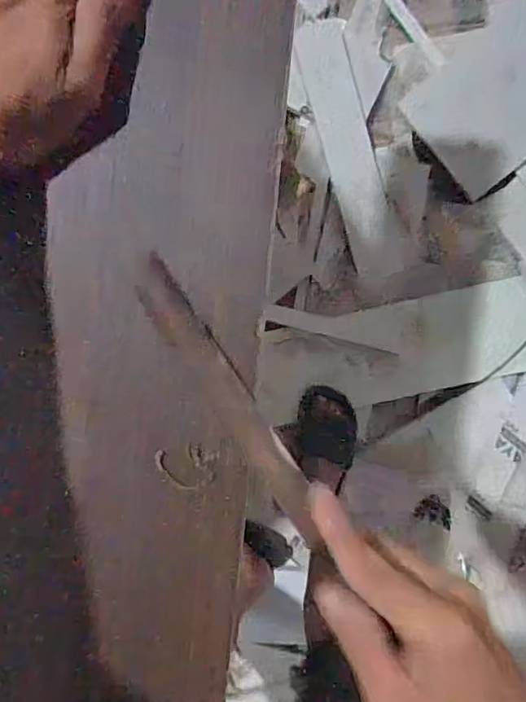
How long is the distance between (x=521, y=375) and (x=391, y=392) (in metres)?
0.238

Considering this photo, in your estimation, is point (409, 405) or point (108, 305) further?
point (409, 405)

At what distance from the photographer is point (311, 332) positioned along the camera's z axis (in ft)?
3.473

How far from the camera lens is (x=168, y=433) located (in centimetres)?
27.5

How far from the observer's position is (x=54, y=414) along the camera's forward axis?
0.274 m

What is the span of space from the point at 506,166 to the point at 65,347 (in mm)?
959

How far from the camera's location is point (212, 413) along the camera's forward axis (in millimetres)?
272

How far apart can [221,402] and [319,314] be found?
800 millimetres

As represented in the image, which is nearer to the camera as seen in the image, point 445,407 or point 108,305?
point 108,305

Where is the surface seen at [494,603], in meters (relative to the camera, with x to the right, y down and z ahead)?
(0.443, 0.482, 1.031)

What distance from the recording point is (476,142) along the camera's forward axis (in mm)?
988

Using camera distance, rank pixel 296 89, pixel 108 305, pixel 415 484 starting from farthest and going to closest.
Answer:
pixel 415 484 > pixel 296 89 > pixel 108 305

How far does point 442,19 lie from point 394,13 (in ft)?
0.295

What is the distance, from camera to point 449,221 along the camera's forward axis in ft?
3.283

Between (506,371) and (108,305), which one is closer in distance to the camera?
(108,305)

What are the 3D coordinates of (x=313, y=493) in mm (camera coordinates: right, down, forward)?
(26, 72, 272)

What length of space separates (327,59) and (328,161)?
17.4 cm

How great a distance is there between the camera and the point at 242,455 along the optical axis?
274 millimetres

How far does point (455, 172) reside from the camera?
99.3 centimetres

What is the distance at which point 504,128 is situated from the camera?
0.981m

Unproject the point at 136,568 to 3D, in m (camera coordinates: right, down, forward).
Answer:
(-0.067, 0.114, 0.284)

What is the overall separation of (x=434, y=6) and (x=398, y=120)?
214 mm

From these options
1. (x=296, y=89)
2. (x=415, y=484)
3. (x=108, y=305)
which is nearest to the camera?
(x=108, y=305)
